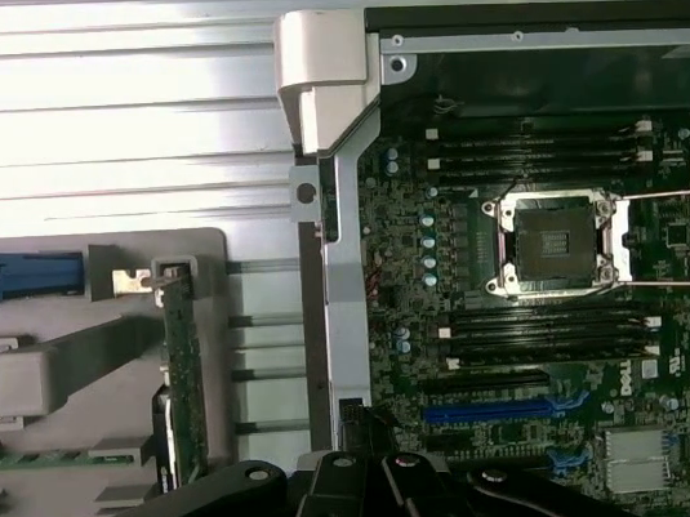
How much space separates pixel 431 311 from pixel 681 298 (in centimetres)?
18.3

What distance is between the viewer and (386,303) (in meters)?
0.355

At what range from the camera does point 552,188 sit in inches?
14.14

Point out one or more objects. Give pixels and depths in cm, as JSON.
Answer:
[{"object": "white latch", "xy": [324, 67], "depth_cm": 20.5}]

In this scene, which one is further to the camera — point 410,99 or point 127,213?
point 127,213

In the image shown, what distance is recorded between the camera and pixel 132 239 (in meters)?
0.365

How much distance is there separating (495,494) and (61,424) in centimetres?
36.3

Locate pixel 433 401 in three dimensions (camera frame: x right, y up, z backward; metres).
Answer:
(0.063, -0.102, -0.359)

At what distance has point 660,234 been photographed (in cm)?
36.4

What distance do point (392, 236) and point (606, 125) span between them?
0.170 metres

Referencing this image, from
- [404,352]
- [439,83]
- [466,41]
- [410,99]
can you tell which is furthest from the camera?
[404,352]

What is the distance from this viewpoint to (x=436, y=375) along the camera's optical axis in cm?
35.8

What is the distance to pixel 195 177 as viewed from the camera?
371 mm

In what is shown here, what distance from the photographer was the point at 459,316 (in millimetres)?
357

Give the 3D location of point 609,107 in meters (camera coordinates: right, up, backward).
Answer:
(0.179, 0.102, -0.345)

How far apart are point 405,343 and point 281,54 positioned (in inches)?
8.32

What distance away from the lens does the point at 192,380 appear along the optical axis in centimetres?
32.6

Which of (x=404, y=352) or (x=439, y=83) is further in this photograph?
(x=404, y=352)
